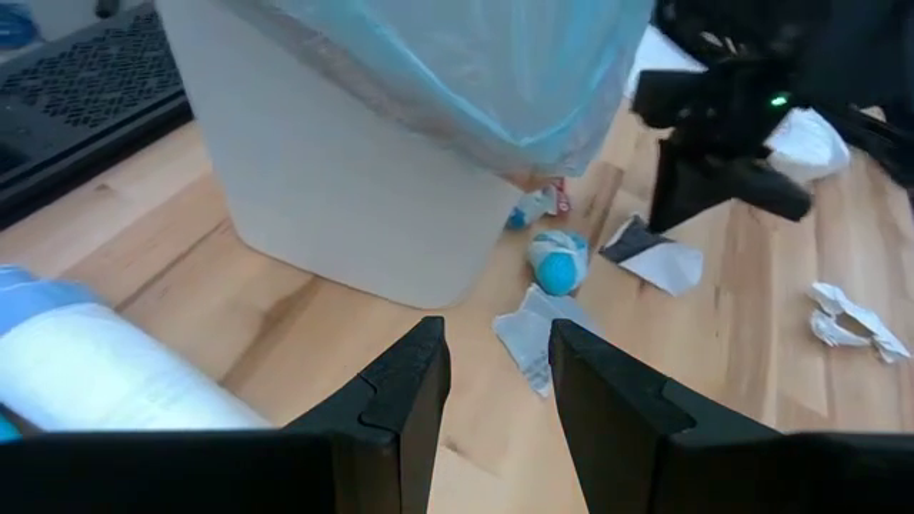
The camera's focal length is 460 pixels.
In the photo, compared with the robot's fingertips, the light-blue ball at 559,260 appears higher.
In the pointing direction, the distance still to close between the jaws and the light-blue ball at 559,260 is 24.2 centimetres.
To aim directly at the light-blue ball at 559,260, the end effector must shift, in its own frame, down.
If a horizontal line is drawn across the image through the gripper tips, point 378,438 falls below it.
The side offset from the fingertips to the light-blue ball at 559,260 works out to 6.5 centimetres right.
